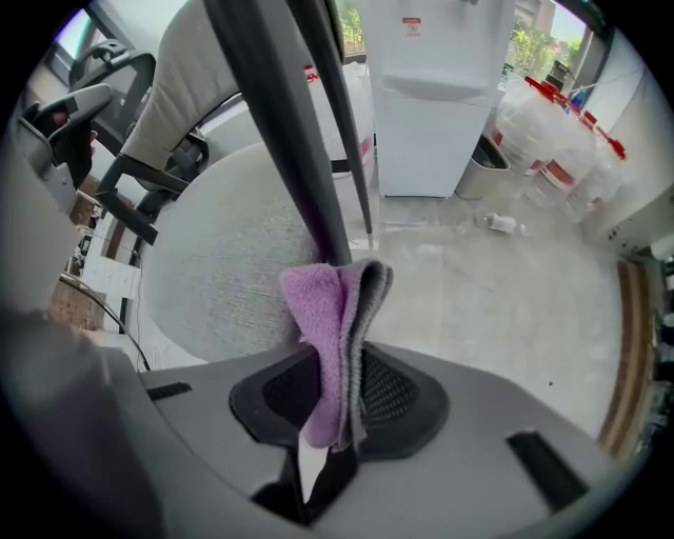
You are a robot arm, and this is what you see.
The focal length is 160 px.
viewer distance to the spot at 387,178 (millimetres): 540
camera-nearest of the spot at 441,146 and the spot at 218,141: spot at 441,146
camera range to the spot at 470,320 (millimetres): 441
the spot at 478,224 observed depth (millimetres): 514
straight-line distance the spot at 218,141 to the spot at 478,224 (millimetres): 1461
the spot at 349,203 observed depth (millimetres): 634
